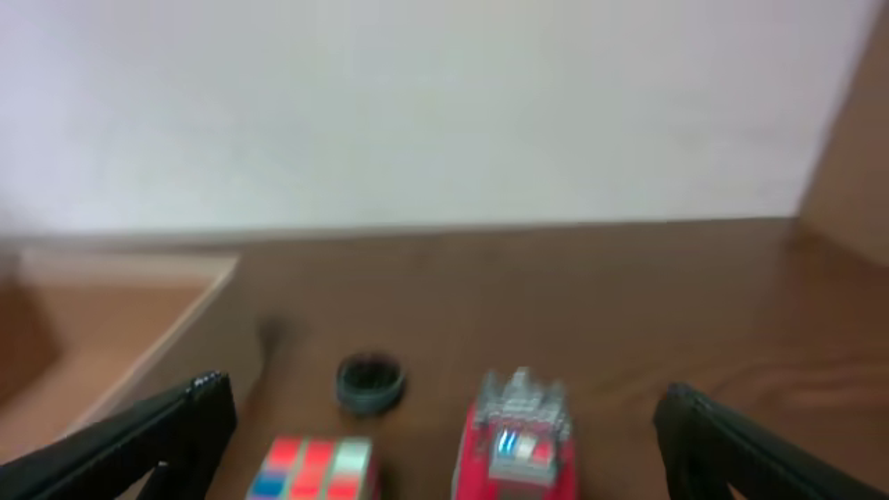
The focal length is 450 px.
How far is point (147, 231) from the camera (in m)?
0.62
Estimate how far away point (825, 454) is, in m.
0.30
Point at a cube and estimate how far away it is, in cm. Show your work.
Location: (313, 470)
Endpoints: (260, 468), (374, 468)
Size in pixels = 374 − 260 = 114 px
Real size ≈ 5.9 cm
Distance from the camera = focal length × real size ÷ size in pixels = 450 × 5.9 ÷ 114 = 23.3 cm
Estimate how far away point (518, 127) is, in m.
0.59
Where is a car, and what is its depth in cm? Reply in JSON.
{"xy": [516, 438], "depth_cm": 21.7}
